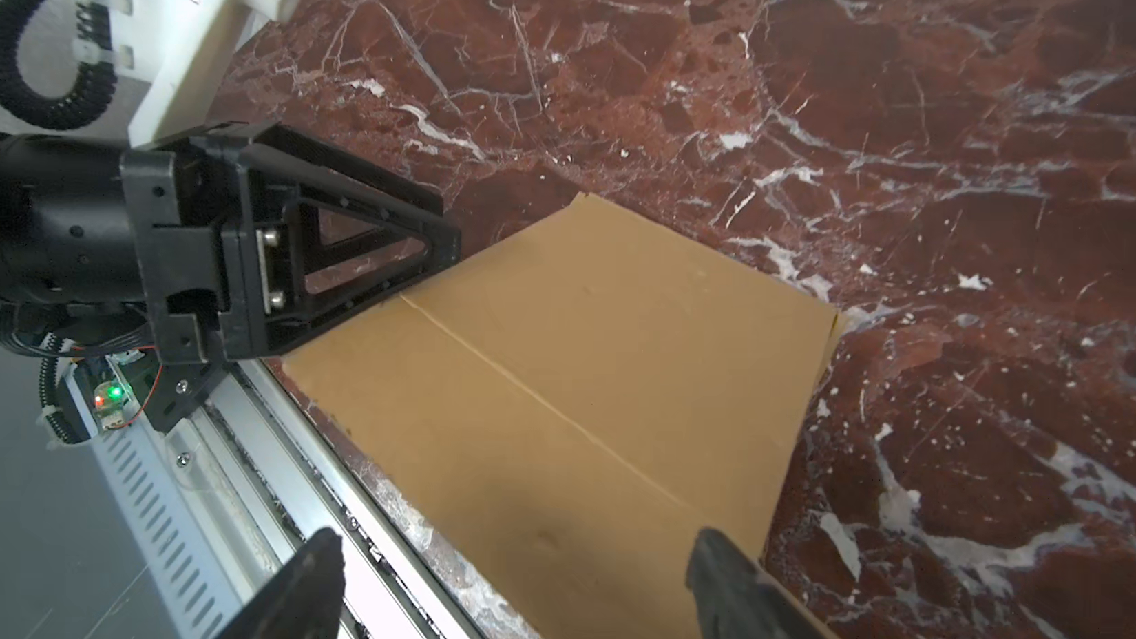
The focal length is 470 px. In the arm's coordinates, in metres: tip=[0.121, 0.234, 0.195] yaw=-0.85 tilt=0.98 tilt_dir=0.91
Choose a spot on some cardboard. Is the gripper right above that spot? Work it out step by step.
Cardboard: pixel (576, 394)
Spot straight below the gripper: (537, 550)
Gap right in the image ≈ 0.008 m
Gap up in the image ≈ 0.046 m
Image right, in the arm's axes = (cos(yaw), sin(yaw)) = (cos(-0.85), sin(-0.85)) = (0.660, -0.751)
Image up, in the arm's axes = (-sin(yaw), cos(yaw)) = (0.751, 0.660)
Move = gap right × image right + gap up × image up = 0.008 × (0.660, -0.751) + 0.046 × (0.751, 0.660) = (0.040, 0.024) m
Target = tip + move = (0.121, 0.234) + (0.040, 0.024) = (0.161, 0.258) m
Distance to move = √(0.040² + 0.024²) = 0.047 m
Lined up (within 0.02 m)? 0.047 ≥ 0.02, so no
